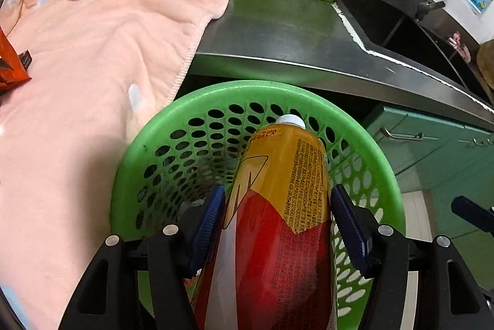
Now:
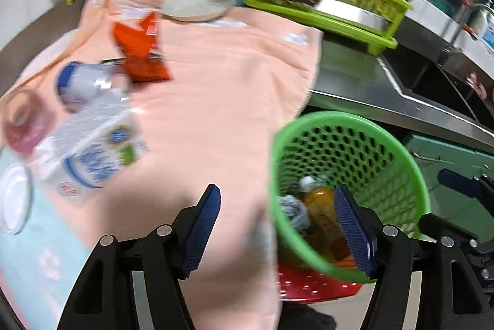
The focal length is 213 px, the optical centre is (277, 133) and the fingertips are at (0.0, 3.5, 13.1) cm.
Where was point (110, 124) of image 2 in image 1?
out of view
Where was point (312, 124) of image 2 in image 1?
[204, 105]
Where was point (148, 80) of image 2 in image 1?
[11, 87]
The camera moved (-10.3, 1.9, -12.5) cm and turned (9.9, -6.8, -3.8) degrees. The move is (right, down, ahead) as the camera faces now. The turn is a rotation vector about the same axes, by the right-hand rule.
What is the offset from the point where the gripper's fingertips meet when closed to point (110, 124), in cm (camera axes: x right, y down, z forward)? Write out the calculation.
Same point in image 1: out of view, so can't triangulate
Depth by eye ≈ 13.1 cm
Right of the camera ≈ -13.3 cm
Down from the camera ≈ -0.7 cm
Offset = (right, down, depth) - fingertips = (-13.3, -0.7, 13.1) - (0.0, 3.5, 13.1) = (-13.3, -4.2, 0.0) cm
If I closed now, would that point be between the fingertips? no
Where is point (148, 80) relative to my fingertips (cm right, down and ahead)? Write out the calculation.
Same point in image 1: (11, 87)
Lens distortion: too large to triangulate
Depth by eye ≈ 24.3 cm
Right of the camera ≈ -17.3 cm
Down from the camera ≈ -7.2 cm
Offset = (right, down, depth) - fingertips = (-17.3, -7.2, 24.3) - (0.0, 3.5, 13.1) = (-17.3, -10.7, 11.2) cm
If I closed now, would that point be between the fingertips? no
